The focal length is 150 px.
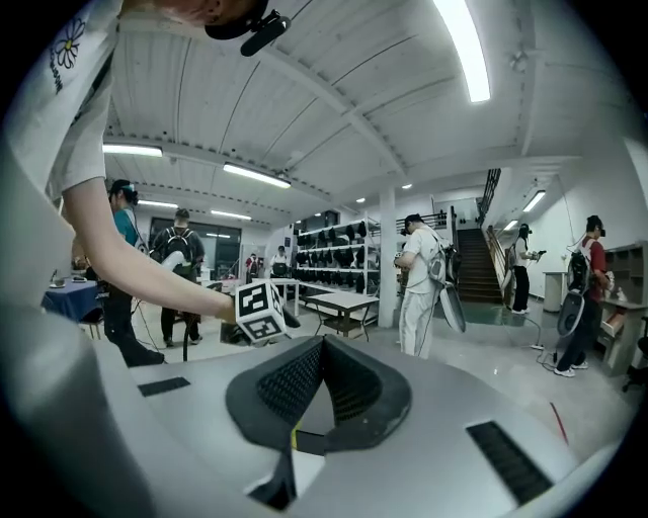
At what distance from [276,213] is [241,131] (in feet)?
10.365

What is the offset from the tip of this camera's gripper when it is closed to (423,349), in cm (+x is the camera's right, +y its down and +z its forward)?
(99.4, 84.6, 115.2)

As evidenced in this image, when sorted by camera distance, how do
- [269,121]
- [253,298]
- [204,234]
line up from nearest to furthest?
1. [253,298]
2. [269,121]
3. [204,234]

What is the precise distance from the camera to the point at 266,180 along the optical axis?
229.9cm

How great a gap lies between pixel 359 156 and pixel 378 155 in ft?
0.973

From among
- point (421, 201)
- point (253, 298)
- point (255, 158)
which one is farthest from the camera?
point (421, 201)

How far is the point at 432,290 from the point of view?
120.5 centimetres

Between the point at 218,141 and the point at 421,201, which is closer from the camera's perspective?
the point at 218,141

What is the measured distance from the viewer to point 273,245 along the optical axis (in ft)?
16.417

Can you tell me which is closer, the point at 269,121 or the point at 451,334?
the point at 269,121

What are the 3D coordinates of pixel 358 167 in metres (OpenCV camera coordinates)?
(0.603, -1.687, 2.491)

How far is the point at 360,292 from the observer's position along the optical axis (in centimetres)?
245.3

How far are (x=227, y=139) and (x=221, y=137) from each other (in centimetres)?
9.6

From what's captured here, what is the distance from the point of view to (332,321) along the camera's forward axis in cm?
188.4

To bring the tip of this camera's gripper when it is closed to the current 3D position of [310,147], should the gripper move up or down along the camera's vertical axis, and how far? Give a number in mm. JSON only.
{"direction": "up", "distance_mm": 1787}

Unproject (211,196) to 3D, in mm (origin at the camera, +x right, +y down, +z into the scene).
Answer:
(-3064, -1707, 3365)

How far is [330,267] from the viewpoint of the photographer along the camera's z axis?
119.18 inches

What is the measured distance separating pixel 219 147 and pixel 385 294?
3715mm

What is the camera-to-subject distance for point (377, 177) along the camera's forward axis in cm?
275.0

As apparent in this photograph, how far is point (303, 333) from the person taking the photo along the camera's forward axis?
2.209m

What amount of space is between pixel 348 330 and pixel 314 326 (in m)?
0.965

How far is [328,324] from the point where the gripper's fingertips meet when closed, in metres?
1.865

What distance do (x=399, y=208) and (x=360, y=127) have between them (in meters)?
7.243

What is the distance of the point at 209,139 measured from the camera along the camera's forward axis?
157.9cm

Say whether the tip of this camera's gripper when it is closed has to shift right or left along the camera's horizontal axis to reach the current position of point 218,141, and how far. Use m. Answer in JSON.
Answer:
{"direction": "left", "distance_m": 1.603}

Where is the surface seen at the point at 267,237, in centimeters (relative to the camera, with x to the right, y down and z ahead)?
(-203.1, -81.6, 515.4)

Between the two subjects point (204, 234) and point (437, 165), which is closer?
point (437, 165)
